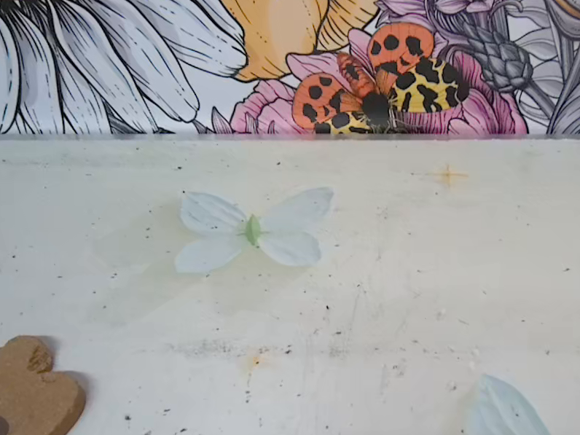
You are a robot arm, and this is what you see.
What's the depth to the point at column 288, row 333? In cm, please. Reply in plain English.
Approximately 26.2 centimeters.
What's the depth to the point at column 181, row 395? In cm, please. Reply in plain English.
Approximately 24.3 centimeters.
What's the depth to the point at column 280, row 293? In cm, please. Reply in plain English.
Approximately 28.8 centimeters.
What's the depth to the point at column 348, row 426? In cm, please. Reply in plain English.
Approximately 21.1 centimeters.
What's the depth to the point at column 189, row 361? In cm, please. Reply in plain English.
Approximately 25.9 centimeters.
